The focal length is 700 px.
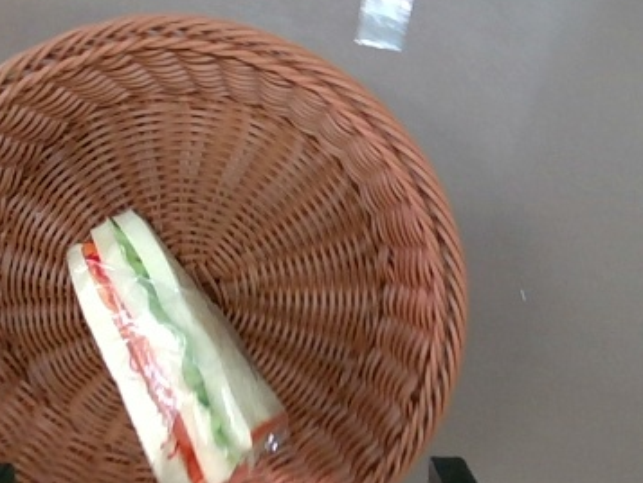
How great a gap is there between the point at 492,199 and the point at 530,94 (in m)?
0.061

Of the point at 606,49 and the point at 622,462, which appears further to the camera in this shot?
the point at 622,462

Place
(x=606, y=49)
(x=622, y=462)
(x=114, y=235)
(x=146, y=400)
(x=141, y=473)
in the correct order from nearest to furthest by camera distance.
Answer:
1. (x=146, y=400)
2. (x=114, y=235)
3. (x=606, y=49)
4. (x=141, y=473)
5. (x=622, y=462)

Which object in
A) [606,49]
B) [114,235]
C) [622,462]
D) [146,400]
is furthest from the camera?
[622,462]

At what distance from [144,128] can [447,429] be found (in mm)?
254

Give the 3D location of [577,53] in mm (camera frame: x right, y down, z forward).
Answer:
(139, -103, 387)

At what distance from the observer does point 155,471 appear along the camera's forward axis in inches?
11.86

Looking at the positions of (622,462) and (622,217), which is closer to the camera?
(622,217)

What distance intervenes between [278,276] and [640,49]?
0.765 ft

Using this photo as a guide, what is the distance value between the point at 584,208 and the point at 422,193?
0.386 ft

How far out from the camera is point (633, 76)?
391 millimetres

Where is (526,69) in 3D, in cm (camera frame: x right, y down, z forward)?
(11.2, -9.5, 38.7)

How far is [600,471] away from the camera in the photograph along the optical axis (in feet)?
1.470

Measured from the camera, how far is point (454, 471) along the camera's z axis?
0.141 m

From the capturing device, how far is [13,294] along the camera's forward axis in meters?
0.388

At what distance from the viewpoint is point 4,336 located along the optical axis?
0.395 m

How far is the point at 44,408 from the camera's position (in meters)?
0.405

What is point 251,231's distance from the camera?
1.263ft

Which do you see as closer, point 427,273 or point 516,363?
point 427,273

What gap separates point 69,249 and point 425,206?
192mm

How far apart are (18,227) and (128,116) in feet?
0.294

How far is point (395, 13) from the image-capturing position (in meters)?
0.377

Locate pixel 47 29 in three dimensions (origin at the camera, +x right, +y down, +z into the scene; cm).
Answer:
(-15.1, -11.6, 36.9)
